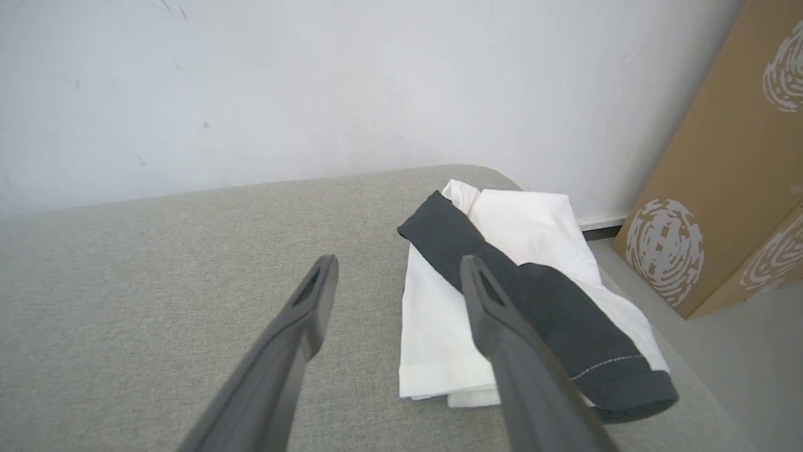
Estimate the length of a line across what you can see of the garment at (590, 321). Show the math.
Physical size ≈ 18.0 cm
Edge pixels: (471, 206), (674, 402)
Apparent size = √((674 - 471)² + (402 - 206)²) = 282 px
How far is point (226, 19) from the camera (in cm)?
40.5
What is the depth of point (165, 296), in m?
0.25
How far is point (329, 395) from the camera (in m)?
0.19
